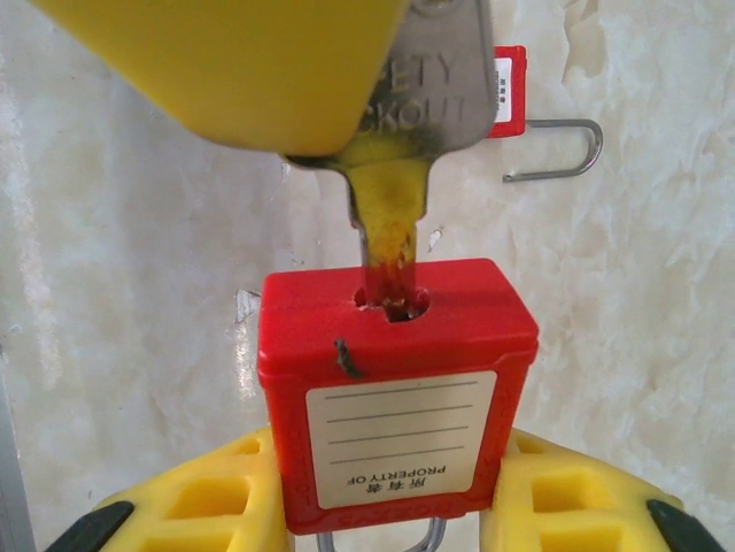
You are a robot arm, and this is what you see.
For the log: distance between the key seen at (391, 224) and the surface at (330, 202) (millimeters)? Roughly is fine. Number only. 160
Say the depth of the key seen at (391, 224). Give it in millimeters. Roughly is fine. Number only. 55
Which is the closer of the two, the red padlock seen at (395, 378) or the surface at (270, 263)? red padlock seen at (395, 378)
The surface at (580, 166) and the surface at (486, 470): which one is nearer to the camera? surface at (486, 470)
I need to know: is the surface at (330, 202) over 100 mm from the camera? Yes
